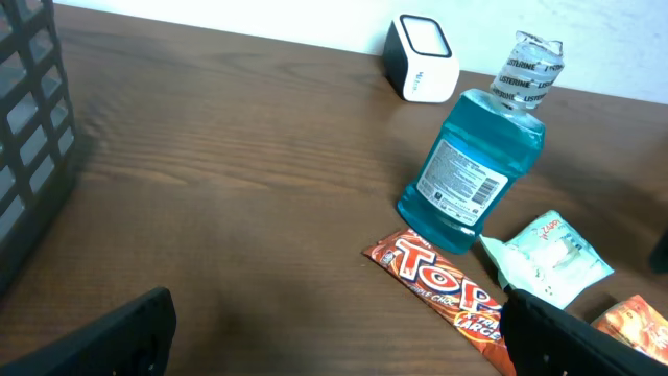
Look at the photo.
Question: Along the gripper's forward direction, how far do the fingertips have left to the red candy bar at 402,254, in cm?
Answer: 15.1 cm

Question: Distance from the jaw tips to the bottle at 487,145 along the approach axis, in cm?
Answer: 16.0 cm

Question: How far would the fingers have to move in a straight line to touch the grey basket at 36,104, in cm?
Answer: 21.5 cm

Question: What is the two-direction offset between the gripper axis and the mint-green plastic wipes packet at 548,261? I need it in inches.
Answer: 7.2 in to the right / 4.4 in down

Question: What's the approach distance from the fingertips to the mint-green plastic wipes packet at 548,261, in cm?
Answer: 16.2 cm

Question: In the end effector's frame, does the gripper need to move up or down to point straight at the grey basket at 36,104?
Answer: up

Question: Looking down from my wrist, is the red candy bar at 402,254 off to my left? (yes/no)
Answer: no

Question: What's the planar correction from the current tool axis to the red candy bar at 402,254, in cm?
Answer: 5.4 cm to the right / 9.5 cm down

